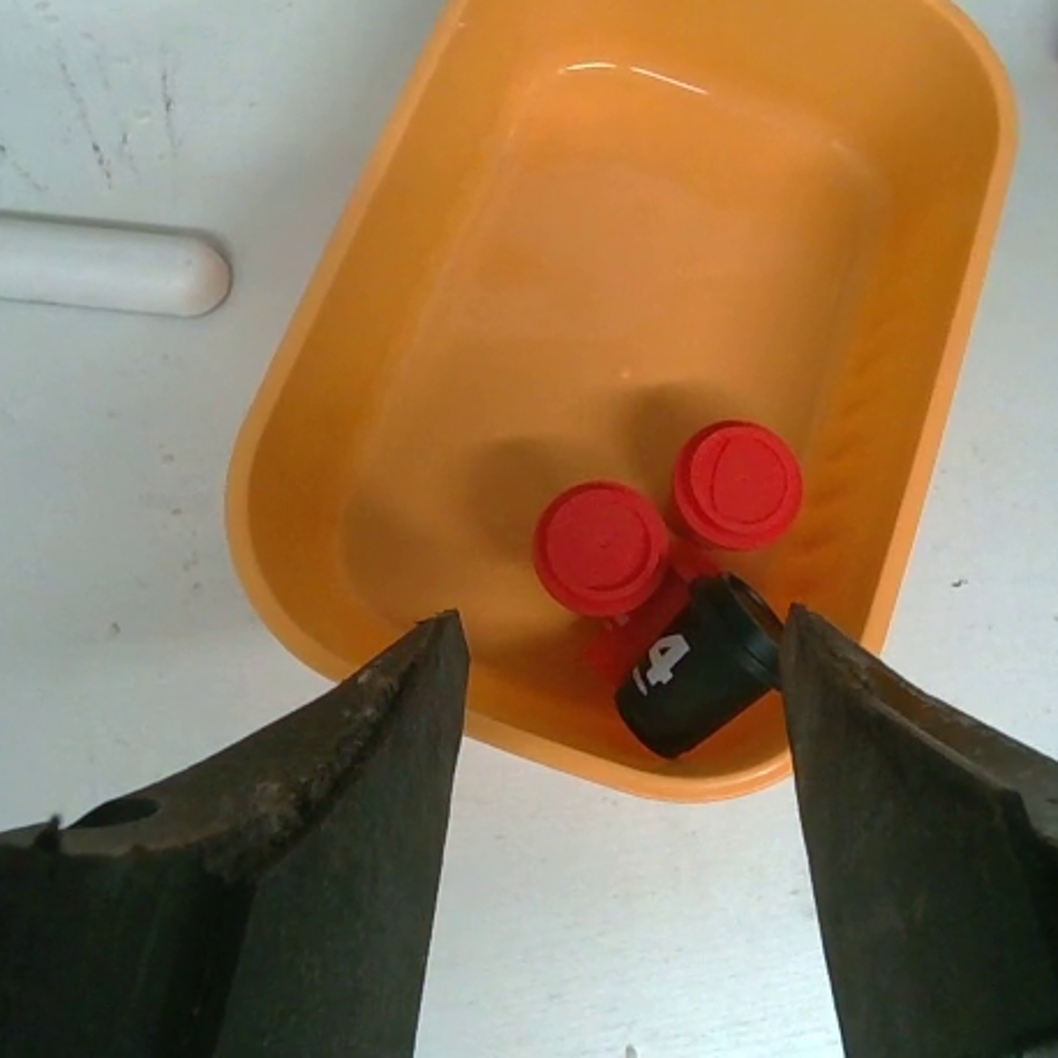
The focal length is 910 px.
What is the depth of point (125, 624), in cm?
27.0
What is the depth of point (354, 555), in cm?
27.5
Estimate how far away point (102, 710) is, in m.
0.26
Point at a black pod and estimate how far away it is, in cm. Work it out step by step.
Location: (714, 659)
Endpoints: (634, 733), (763, 604)
Size in the image = √((763 − 634)² + (733 − 604)²) = 182 px
Real size ≈ 4.7 cm
Distance = focal length × real size / size in the image = 910 × 4.7 / 182 = 23.5 cm
